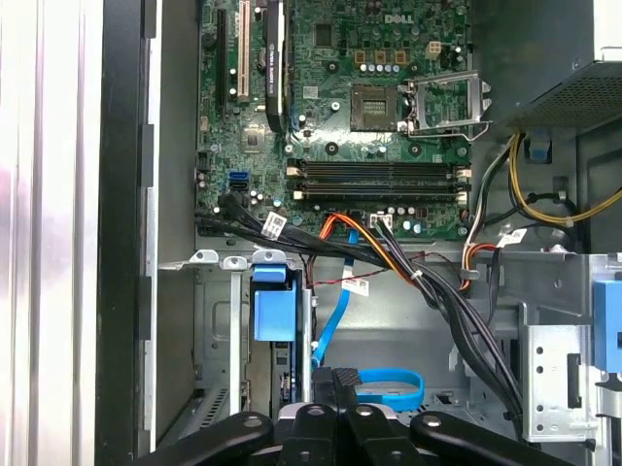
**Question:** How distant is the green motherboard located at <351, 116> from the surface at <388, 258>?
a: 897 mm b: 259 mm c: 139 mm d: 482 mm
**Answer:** c

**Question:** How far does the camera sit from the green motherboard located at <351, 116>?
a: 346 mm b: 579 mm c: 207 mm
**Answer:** a

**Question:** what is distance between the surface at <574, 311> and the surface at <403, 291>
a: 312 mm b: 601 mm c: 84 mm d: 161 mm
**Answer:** d

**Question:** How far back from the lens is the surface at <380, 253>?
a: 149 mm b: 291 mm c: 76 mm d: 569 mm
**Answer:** b

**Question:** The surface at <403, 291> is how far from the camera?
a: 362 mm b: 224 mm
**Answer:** a

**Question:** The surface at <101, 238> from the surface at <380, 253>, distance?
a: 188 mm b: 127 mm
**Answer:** a

